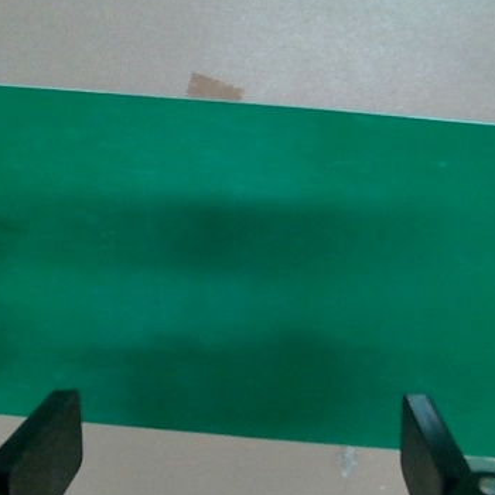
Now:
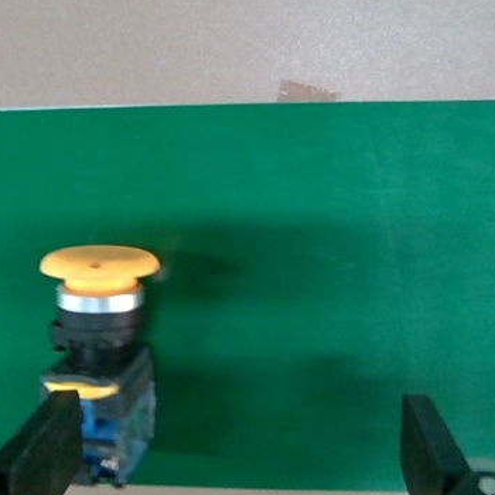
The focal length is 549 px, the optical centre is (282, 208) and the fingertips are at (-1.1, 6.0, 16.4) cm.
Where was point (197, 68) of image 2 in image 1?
[117, 55]
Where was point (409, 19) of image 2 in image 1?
[309, 28]
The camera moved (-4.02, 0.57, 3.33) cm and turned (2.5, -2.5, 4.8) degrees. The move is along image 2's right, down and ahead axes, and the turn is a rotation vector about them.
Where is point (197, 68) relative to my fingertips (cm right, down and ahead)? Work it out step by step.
Same point in image 1: (117, 55)
Lens distortion: small
Corrected for the turn = (117, 55) rotated by (-2.5, 2.5, -4.8) degrees = (133, 95)
Shift in x = 133 - 197 = -64 px
Pixels from centre = 133 - 282 = -149 px
Depth = (focal length · move right - pixels from centre · move ahead) / shift = (549 · (-4.02) - (-149) · 3.33) / (-64) = (-2206.98 - (-496.17)) / (-64) = -1710.81 / (-64) = 26.7 cm
Right of the camera = (x - centre x) · depth / focal length = (197 - 282) · 26.7 / 549 = -4.1 cm
Down from the camera = (y - centre y) · depth / focal length = (68 - 208) · 26.7 / 549 = -6.8 cm
From the fingertips = (right, down, depth) - fingertips = (-4.1, -6.8, 26.7) - (-1.1, 6.0, 16.4) = (-3.0, -12.8, 10.3) cm
If I closed now, would that point be between the fingertips? no
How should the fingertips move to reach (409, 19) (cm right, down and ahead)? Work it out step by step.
Same point in image 1: (309, 28)
Lens distortion: small
Corrected for the turn = (309, 28) rotated by (-2.5, 2.5, -4.8) degrees = (319, 51)
Shift in x = 319 - 409 = -90 px
Pixels from centre = 319 - 282 = 37 px
Depth = (focal length · move right - pixels from centre · move ahead) / shift = (549 · (-4.02) - 37 · 3.33) / (-90) = (-2206.98 - 123.21) / (-90) = -2330.19 / (-90) = 25.9 cm
Right of the camera = (x - centre x) · depth / focal length = (409 - 282) · 25.9 / 549 = 6.0 cm
Down from the camera = (y - centre y) · depth / focal length = (19 - 208) · 25.9 / 549 = -8.9 cm
From the fingertips = (right, down, depth) - fingertips = (6.0, -8.9, 25.9) - (-1.1, 6.0, 16.4) = (7.1, -14.9, 9.5) cm
If I closed now, would that point be between the fingertips? no
